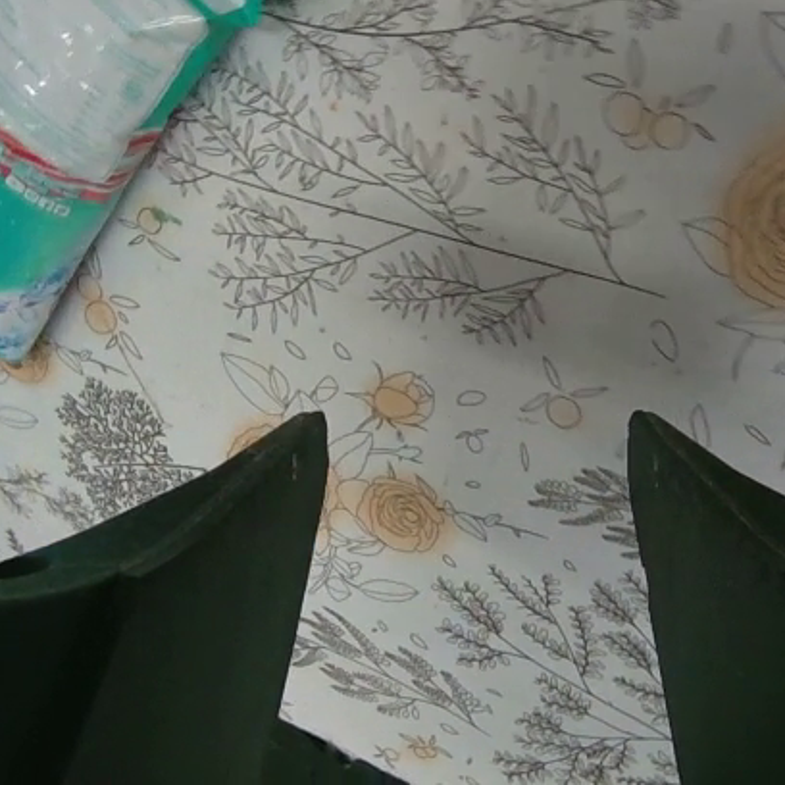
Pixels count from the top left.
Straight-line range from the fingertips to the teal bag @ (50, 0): 13.8 cm.
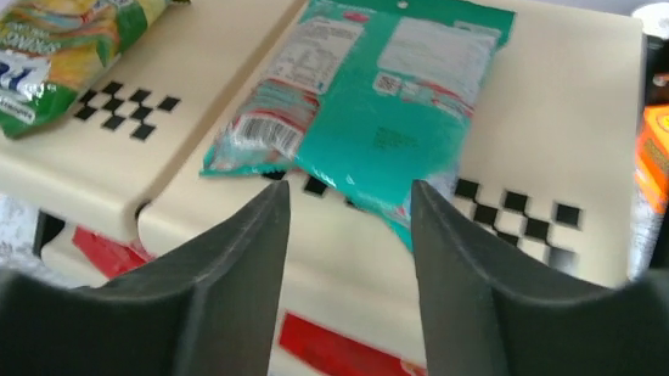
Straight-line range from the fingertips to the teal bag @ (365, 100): 10.4 cm.
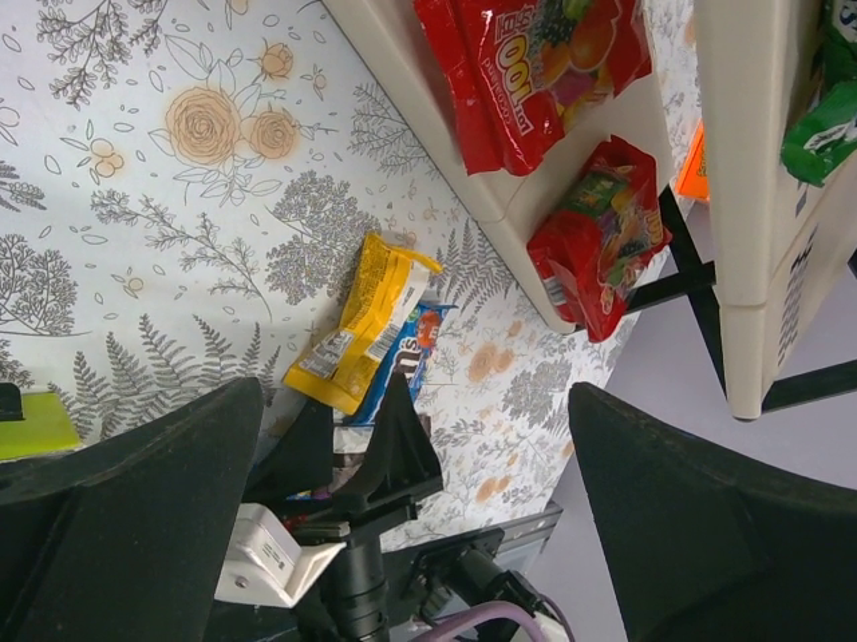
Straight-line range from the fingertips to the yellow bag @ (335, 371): 24.9 cm.
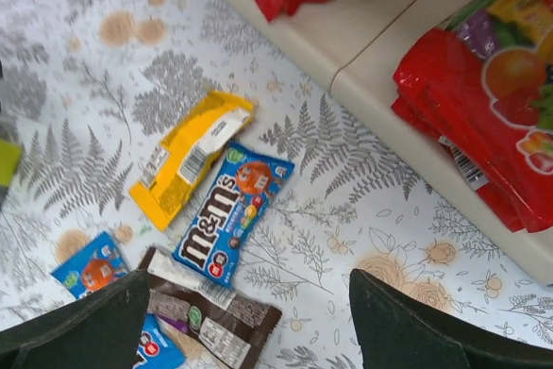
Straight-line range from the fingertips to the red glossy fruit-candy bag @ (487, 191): 20.3 cm.
